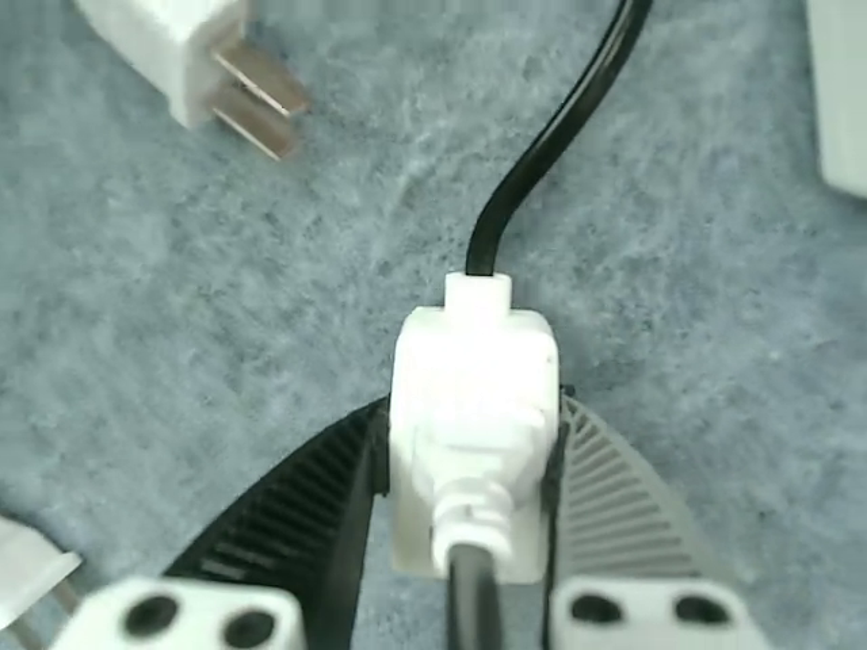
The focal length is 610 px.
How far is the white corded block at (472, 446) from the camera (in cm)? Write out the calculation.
Physical span ≈ 4.5 cm
Opposite edges: (468, 544), (480, 277)
Apparent span = √((480 − 468)² + (544 − 277)²) = 267 px
Distance = focal length × physical span ÷ apparent span = 610 × 4.5 ÷ 267 = 10.3 cm
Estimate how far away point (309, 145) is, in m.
0.111
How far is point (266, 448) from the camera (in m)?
0.137
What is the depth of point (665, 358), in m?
0.122
